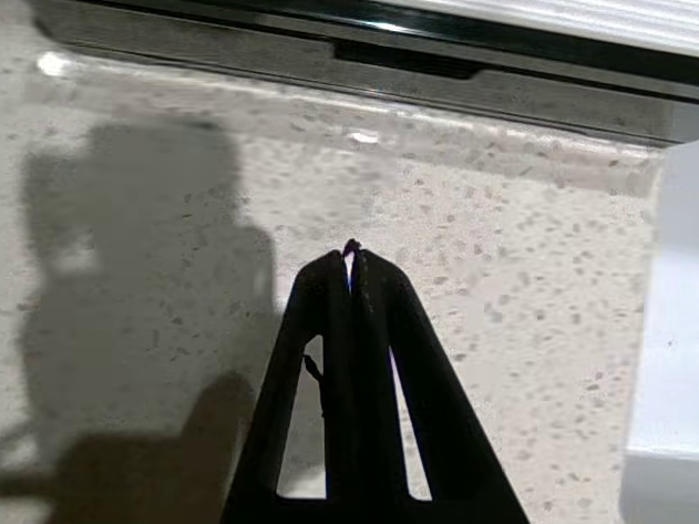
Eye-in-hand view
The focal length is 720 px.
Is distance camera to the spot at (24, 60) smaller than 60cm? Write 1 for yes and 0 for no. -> 1
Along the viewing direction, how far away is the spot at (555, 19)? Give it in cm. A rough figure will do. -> approx. 20cm
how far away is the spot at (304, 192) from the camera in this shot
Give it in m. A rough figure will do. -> approx. 0.26m
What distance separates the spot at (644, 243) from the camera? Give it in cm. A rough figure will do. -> approx. 28cm
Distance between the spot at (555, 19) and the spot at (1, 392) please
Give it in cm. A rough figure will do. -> approx. 21cm
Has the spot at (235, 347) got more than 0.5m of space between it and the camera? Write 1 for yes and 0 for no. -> 0
